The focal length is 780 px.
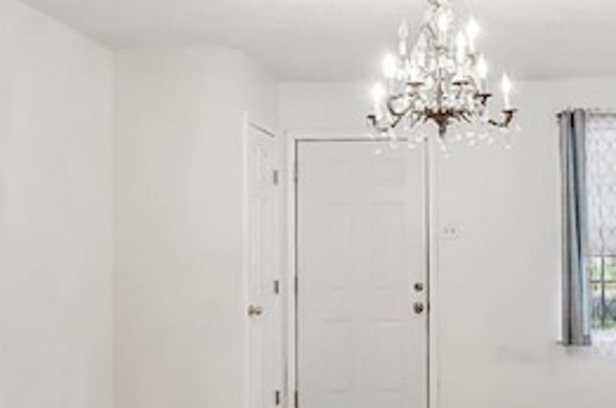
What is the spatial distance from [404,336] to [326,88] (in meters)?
1.82

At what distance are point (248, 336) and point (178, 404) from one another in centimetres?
55

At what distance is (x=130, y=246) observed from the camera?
15.6 feet

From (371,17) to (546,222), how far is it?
2134 mm

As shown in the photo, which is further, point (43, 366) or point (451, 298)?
point (451, 298)

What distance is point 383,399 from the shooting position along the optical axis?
17.8 ft

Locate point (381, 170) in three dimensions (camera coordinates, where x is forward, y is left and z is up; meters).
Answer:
(5.49, -0.53, 0.23)

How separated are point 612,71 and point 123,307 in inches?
134

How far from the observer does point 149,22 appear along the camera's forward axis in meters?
4.19

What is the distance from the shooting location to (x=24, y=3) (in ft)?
12.9

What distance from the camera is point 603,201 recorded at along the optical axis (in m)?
5.09

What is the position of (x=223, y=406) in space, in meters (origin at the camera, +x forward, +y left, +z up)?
(4.59, 0.47, -1.17)

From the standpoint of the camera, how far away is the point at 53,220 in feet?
13.6

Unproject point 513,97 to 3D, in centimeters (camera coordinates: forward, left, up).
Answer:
(530, -144, 75)

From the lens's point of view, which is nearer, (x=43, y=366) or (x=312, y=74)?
(x=43, y=366)

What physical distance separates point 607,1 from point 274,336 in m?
3.09

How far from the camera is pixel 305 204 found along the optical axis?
5.58 meters

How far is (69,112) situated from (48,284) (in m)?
0.90

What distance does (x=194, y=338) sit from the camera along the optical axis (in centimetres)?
464

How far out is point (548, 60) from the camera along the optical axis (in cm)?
469

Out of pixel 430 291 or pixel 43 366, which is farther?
pixel 430 291
